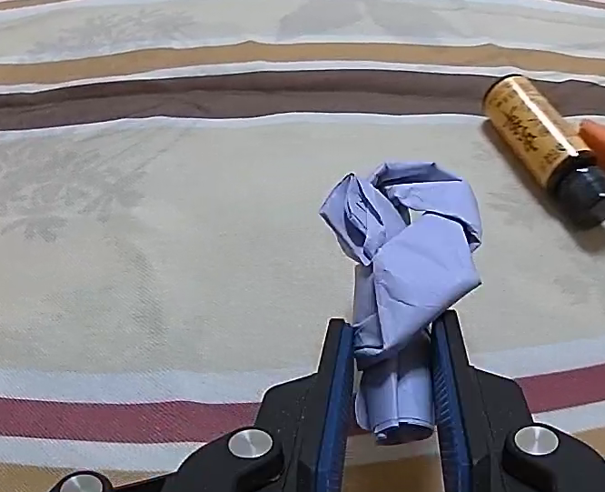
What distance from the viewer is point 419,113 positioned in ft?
0.75

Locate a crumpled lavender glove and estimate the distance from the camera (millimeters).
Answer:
(407, 252), 120 millimeters

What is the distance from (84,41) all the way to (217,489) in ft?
0.86

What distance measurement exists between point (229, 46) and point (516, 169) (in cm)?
14.8

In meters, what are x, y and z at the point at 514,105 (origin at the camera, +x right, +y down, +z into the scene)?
(0.083, -0.055, 0.204)

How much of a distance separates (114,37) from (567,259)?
0.788 feet

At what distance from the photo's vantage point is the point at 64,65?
252mm

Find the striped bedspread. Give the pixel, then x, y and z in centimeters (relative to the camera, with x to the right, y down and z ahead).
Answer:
(21,170), at (-11.4, -2.7, 20.3)

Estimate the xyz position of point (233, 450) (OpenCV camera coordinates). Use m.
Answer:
(-0.011, 0.030, 0.079)

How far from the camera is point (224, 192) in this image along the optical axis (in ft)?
0.65

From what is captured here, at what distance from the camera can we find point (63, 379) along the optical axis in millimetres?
150

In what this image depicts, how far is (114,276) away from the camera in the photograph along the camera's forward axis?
173mm

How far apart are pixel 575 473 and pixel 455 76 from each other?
216 mm

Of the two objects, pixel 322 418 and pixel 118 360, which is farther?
pixel 118 360

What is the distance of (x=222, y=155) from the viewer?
20.9cm

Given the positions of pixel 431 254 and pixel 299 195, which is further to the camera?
pixel 299 195

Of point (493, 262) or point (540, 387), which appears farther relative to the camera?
point (493, 262)

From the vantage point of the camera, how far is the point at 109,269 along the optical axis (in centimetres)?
17.4

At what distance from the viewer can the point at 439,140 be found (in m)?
0.22
